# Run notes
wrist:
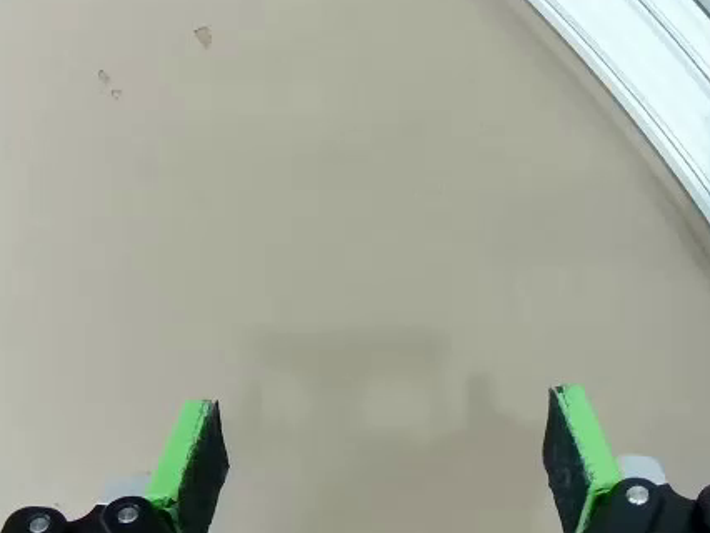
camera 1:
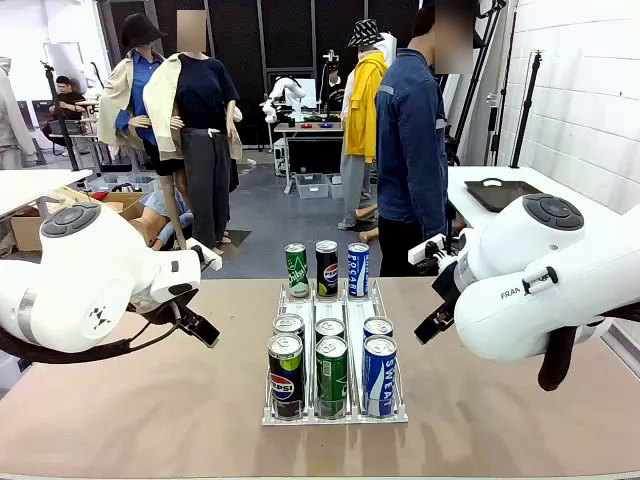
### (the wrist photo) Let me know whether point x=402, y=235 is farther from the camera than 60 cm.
no

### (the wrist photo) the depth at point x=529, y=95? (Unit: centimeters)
25.0 cm

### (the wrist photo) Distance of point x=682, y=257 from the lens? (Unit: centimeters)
23.5 cm

